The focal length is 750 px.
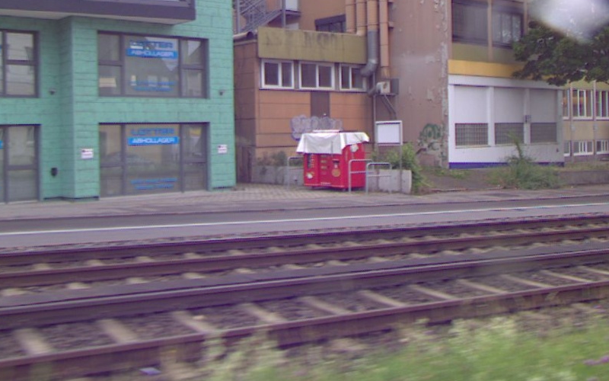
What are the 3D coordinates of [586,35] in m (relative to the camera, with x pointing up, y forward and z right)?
(6.18, 31.01, 11.62)

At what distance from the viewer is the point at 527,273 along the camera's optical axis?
849 centimetres

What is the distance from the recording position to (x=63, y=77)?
23881mm

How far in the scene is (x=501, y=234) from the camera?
37.8 ft

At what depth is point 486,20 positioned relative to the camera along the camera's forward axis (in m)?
35.5

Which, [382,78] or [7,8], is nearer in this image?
[7,8]

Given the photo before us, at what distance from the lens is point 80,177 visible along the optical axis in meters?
24.0

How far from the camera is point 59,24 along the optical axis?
78.4ft

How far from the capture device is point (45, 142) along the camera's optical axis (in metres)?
24.3

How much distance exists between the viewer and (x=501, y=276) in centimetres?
847

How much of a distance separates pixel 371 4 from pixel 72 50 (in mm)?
16119

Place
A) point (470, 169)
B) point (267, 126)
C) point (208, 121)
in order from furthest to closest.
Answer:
point (267, 126)
point (470, 169)
point (208, 121)

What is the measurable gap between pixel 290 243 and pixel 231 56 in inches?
941

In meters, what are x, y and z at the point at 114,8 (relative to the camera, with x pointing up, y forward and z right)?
(5.67, 23.77, -6.17)

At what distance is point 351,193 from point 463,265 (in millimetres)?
13877

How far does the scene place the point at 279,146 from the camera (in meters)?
30.6

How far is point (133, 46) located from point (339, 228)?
16.0 meters

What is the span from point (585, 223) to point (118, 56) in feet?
56.6

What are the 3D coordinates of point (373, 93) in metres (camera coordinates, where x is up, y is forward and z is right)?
(4.57, 36.36, 3.31)

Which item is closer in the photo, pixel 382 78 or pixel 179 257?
pixel 179 257

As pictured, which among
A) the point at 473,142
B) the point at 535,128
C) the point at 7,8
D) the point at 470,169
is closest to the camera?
the point at 7,8

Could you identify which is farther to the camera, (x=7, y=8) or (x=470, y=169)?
(x=470, y=169)

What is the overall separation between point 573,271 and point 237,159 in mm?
24400
